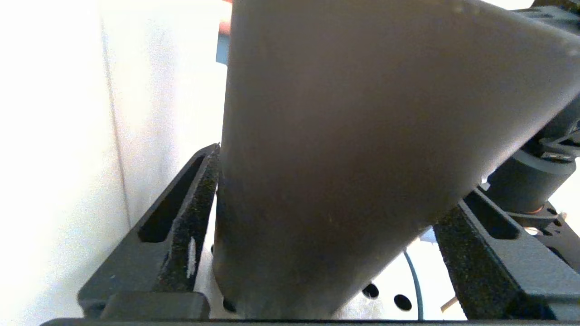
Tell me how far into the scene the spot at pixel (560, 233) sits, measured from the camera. It's roughly 35.7 cm from the lens.
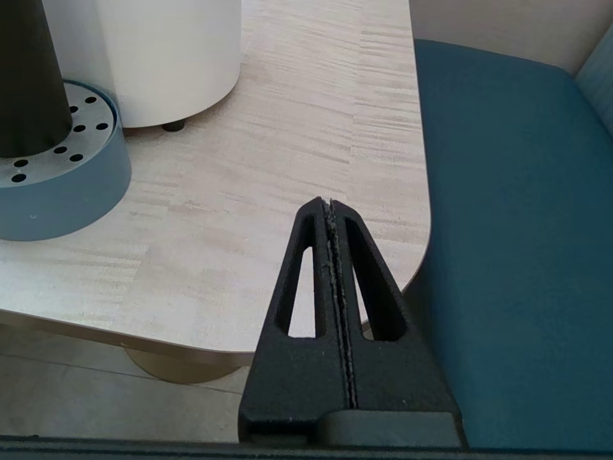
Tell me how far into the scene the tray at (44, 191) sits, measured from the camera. It's roughly 23.8 cm from the lens.
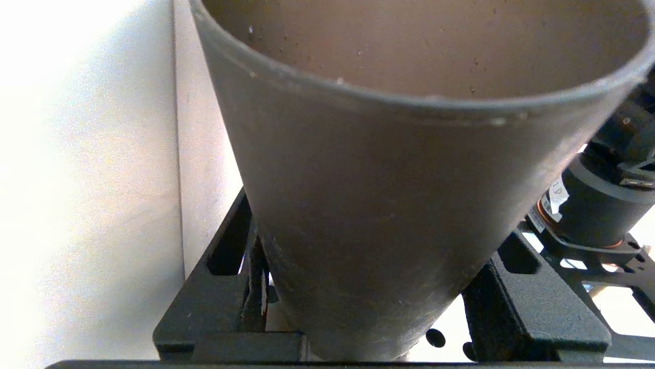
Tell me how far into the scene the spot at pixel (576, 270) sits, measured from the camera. It's roughly 34.4 cm from the lens.
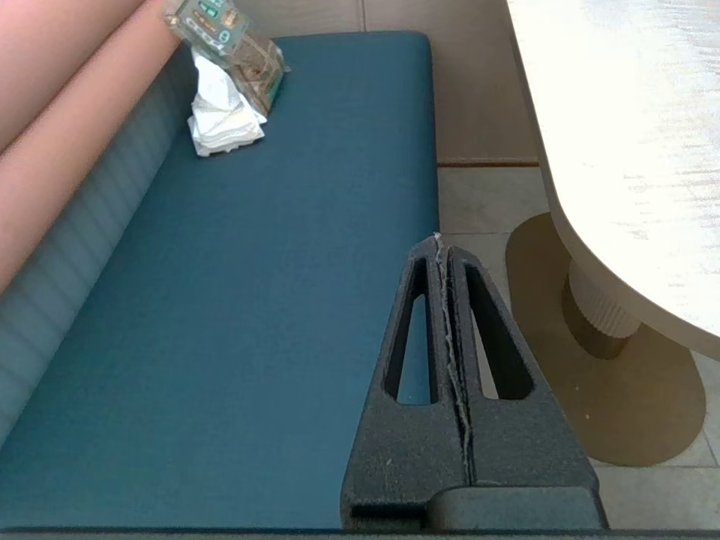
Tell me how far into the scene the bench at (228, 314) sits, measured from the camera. It's roughly 69.5 cm from the lens.
